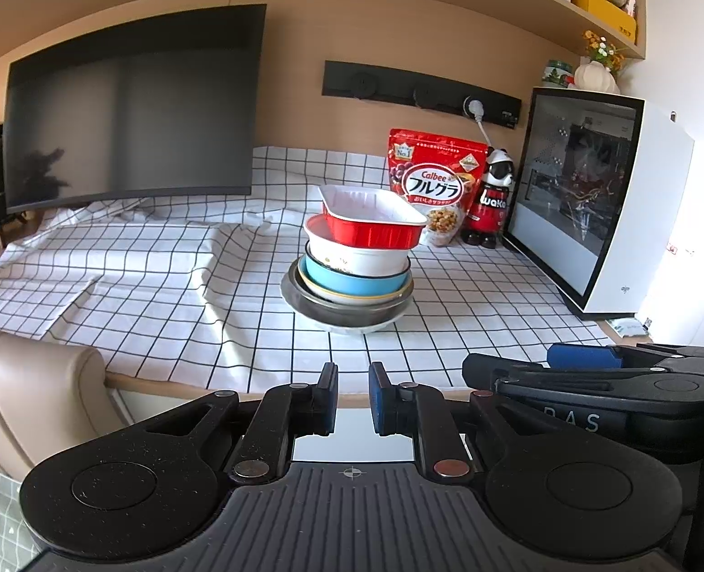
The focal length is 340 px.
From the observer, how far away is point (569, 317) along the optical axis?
0.546 m

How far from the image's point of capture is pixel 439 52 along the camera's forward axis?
26.02 inches

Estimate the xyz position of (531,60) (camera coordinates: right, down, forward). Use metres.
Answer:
(0.474, -0.596, 0.652)

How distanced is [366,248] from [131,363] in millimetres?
321

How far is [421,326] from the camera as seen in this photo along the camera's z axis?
0.490m

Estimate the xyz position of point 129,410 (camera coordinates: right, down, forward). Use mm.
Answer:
(-296, 165, 358)

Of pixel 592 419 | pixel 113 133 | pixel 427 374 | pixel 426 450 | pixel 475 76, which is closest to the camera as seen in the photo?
pixel 426 450

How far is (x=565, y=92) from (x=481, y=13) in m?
0.308

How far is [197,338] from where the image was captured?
406 millimetres

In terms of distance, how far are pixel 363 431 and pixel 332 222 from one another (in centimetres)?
23.6

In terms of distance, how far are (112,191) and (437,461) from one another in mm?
871

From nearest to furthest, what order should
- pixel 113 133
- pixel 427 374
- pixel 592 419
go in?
1. pixel 592 419
2. pixel 427 374
3. pixel 113 133

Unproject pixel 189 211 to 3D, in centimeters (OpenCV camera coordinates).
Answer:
(-39.5, -18.3, 74.9)

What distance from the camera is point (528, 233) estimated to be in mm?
731

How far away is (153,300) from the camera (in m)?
0.469

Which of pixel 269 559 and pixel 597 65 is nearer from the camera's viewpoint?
pixel 269 559

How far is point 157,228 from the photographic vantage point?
59.9 centimetres

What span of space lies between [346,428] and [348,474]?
31.6cm

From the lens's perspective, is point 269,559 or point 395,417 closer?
point 269,559

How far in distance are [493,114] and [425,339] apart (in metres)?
0.625

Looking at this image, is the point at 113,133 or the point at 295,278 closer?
the point at 295,278

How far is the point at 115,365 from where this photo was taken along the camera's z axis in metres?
0.340

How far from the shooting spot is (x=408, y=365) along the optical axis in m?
0.415
